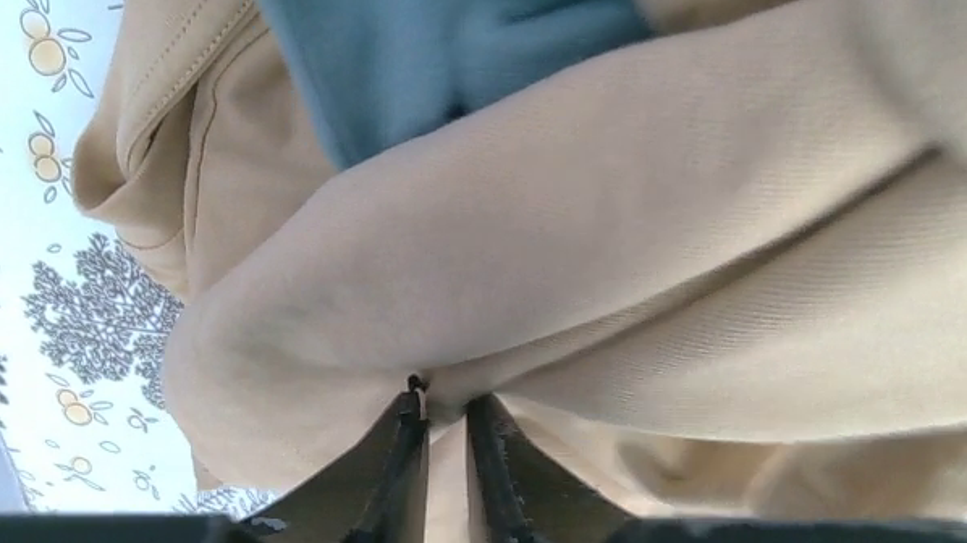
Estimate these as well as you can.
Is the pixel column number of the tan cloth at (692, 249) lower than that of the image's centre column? no
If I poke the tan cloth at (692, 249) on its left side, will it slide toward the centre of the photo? no
